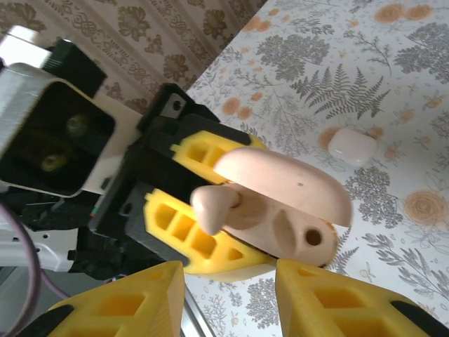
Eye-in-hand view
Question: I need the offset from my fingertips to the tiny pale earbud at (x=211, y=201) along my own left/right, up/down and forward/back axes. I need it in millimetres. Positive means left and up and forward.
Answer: [6, 21, 11]

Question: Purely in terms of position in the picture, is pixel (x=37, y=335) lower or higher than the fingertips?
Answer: lower

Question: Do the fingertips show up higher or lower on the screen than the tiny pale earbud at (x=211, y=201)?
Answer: lower

